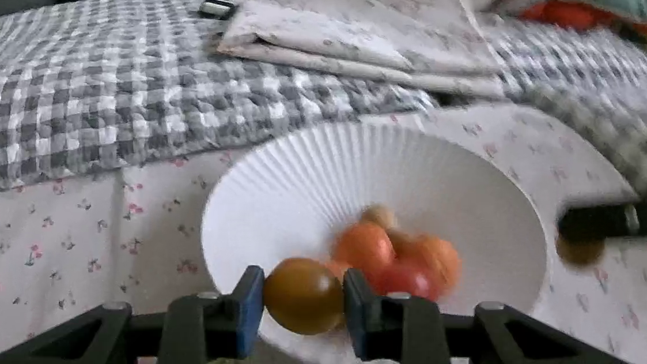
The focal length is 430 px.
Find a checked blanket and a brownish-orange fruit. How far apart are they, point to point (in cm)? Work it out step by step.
Checked blanket: pixel (51, 99), depth ≈ 35.3 cm
Brownish-orange fruit: pixel (303, 295), depth ≈ 14.0 cm
Difference in the image plane ≈ 26.6 cm
Depth difference = 35.3 - 14.0 = 21.3 cm
Straight-line distance = sqrt(difference in the image plane^2 + depth difference^2) = sqrt(26.6^2 + 21.3^2) = 34.1 cm
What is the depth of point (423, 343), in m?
0.08
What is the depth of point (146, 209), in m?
0.32
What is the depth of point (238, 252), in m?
0.25
